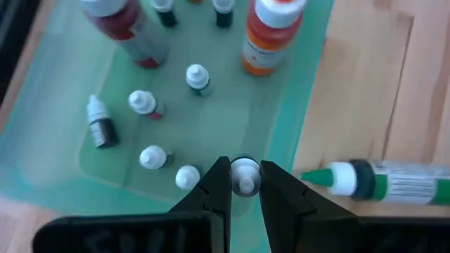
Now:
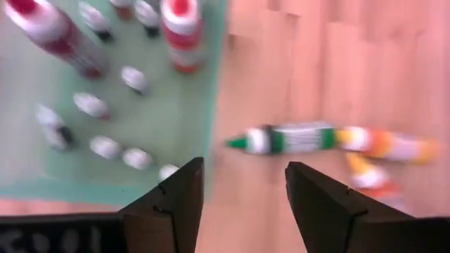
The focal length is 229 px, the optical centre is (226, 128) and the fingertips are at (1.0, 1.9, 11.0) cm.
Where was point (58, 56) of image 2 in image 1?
[116, 41]
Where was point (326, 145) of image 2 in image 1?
[439, 200]
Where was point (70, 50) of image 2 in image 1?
[131, 37]
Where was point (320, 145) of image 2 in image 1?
[432, 199]
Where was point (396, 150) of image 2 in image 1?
out of view
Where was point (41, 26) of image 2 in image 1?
[107, 8]
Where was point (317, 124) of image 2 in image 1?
[432, 169]
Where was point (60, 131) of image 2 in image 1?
[105, 127]
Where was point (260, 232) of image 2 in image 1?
out of view
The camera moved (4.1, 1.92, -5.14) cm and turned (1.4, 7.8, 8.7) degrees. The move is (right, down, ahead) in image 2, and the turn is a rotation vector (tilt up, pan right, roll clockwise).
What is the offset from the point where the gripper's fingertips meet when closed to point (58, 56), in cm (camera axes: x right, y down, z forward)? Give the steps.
In image 1: (116, 41)
Lens distortion: small
Without the rotation = (116, 41) rotated by (-1.4, -7.8, -8.7) degrees = (63, 62)
Shift in y = 62 − 56 = 6 px, too small to triangulate
Depth ≈ 20.2 cm
Right of the camera ≈ -15.1 cm
Down from the camera ≈ -6.5 cm
Offset = (right, down, depth) − fingertips = (-15.1, -6.5, 20.2) − (1.0, 1.9, 11.0) = (-16.1, -8.4, 9.2) cm
Between the fingers? no
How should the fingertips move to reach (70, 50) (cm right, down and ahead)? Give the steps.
In image 1: (131, 37)
Lens distortion: small
Without the rotation = (131, 37) rotated by (-1.4, -7.8, -8.7) degrees = (80, 56)
Shift in x = 80 − 70 = 10 px
Pixels from centre = 80 − 226 = -146 px
Depth = (focal length × move right − pixels from centre × move ahead) / shift = (229 × 4.1 − (-146) × (-5.14)) / 10 = (938.9 − 750.44) / 10 = 188.46 / 10 = 18.8 cm
Right of the camera ≈ -13.0 cm
Down from the camera ≈ -6.5 cm
Offset = (right, down, depth) − fingertips = (-13.0, -6.5, 18.8) − (1.0, 1.9, 11.0) = (-14.0, -8.4, 7.8) cm
Between the fingers? no
